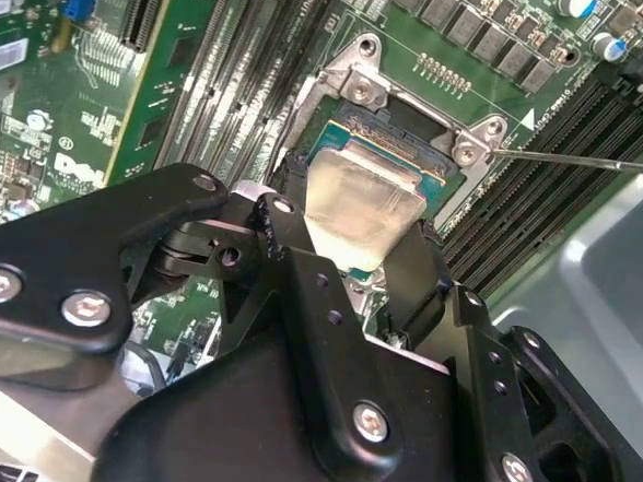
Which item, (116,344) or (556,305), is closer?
(116,344)

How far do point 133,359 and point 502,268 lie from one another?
8.47 inches

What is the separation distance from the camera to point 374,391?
67 millimetres

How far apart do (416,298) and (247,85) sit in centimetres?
9.3

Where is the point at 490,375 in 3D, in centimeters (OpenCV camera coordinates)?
(3.4, 2.7, 8.6)

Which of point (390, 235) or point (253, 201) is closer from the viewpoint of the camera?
point (253, 201)

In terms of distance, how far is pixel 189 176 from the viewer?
0.340 ft

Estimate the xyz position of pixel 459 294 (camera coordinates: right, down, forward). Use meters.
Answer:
(0.038, 0.015, 0.120)

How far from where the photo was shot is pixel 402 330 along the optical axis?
12.9 cm

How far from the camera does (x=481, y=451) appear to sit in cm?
6.8

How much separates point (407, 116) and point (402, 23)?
0.03 m

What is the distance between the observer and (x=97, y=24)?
0.467ft

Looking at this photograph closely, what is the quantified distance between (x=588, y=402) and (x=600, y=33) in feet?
0.39

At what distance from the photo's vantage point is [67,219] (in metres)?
0.07

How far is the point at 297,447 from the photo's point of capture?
0.199 ft

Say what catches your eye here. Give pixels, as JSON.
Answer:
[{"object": "thin metal rod", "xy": [591, 160]}]

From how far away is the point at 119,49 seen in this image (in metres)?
0.15

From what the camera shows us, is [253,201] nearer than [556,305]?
Yes
